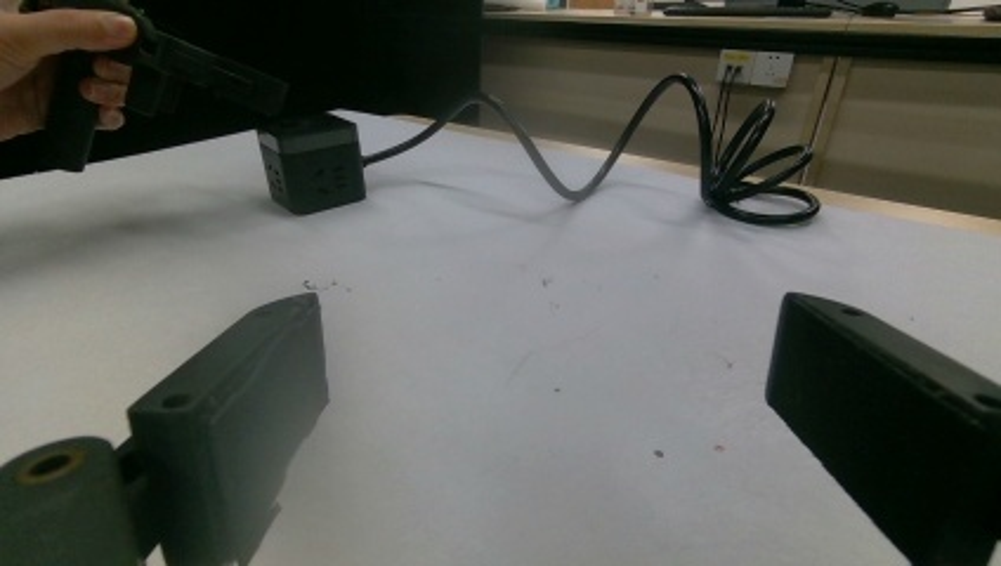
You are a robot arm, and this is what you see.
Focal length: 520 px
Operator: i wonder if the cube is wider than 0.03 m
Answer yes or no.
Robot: yes
